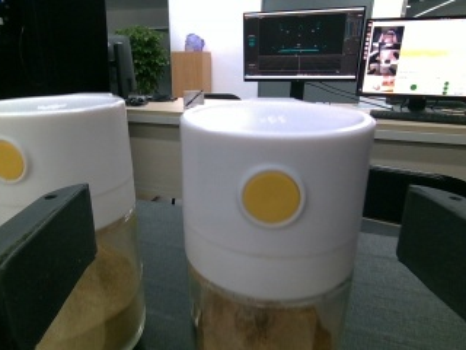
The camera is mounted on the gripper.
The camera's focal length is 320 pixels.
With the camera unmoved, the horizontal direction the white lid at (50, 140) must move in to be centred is right.
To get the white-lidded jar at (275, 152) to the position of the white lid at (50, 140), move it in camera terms 3 inches left, 0 inches up and 1 inch forward.
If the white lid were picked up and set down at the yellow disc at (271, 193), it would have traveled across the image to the right.
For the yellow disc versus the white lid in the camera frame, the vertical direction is down.
